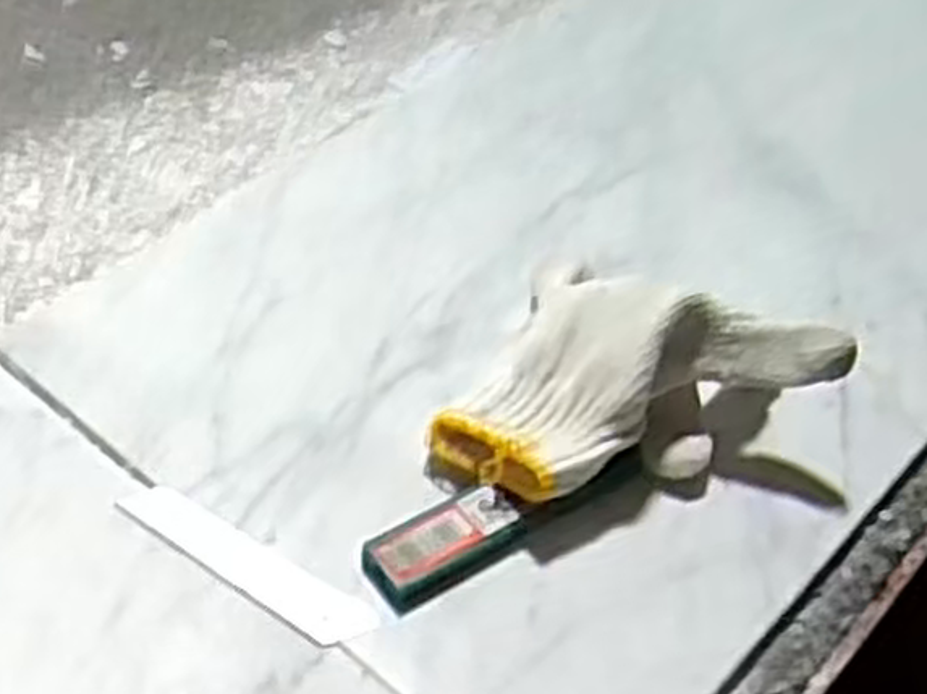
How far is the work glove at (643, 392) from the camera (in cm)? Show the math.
Edge pixels: (428, 473), (855, 339)
Physical span: about 17.0 cm
Span in pixels = sqrt((855 - 428)^2 + (473 - 339)^2) = 448 px
Focal length: about 1270 px
Depth = focal length * physical span / span in pixels = 1270 * 17.0 / 448 = 48.2 cm
